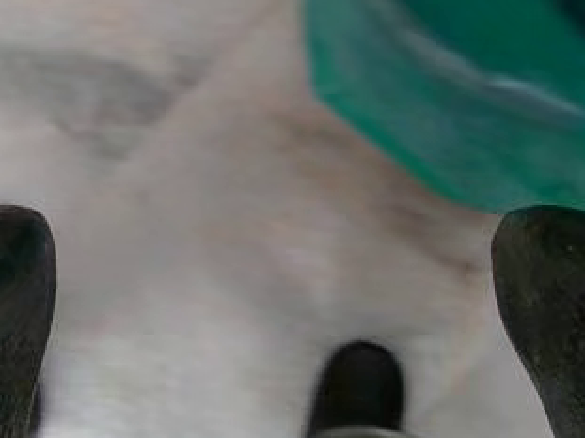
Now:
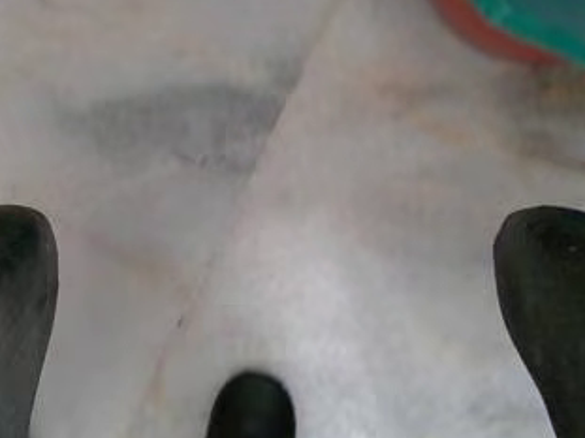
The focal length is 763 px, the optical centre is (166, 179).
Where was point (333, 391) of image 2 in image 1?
[122, 393]
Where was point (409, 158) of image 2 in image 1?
[276, 195]
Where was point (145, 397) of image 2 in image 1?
out of view
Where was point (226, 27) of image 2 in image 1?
[148, 7]
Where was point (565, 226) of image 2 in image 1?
on the gripper
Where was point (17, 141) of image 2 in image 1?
out of view
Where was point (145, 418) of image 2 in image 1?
out of view
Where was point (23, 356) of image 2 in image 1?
on the gripper
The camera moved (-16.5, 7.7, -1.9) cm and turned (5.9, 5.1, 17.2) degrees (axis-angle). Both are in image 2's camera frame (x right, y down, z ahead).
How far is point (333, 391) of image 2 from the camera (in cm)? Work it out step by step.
Match in image 1: (122, 393)
Lens distortion: small
With the camera's turn undone = (122, 393) rotated by (-5.9, -5.1, -17.2) degrees = (132, 495)
Parallax in x = 132 − 333 = -201 px
Pixels from centre = 132 − 166 = -34 px
Depth = (focal length × move right − pixels from centre × move ahead) / parallax = (763 × (-16.5) − (-34) × (-1.9)) / (-201) = (-12589.5 − 64.6) / (-201) = -12654.1 / (-201) = 63.0 cm
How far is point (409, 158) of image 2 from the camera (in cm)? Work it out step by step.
Match in image 1: (276, 195)
Lens distortion: small
With the camera's turn undone = (276, 195) rotated by (-5.9, -5.1, -17.2) degrees = (220, 249)
Parallax in x = 220 − 409 = -189 px
Pixels from centre = 220 − 166 = 54 px
Depth = (focal length × move right − pixels from centre × move ahead) / parallax = (763 × (-16.5) − 54 × (-1.9)) / (-189) = (-12589.5 − (-102.6)) / (-189) = -12486.9 / (-189) = 66.1 cm
